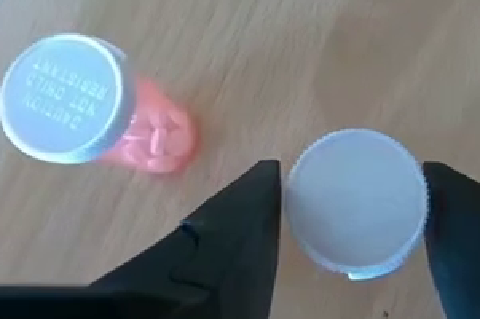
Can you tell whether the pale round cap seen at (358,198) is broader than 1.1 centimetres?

Yes.

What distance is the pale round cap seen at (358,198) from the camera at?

89 millimetres.

